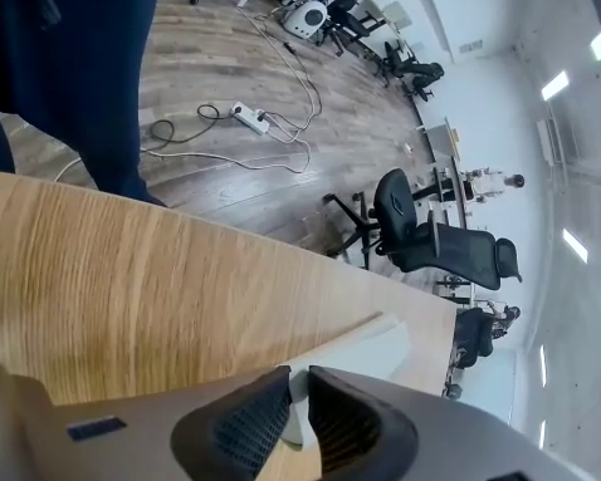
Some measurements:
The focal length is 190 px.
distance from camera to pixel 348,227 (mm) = 1466
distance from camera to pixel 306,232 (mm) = 1169
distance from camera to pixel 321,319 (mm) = 150
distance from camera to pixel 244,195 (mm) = 945
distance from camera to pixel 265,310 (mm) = 120
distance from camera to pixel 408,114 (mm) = 3504
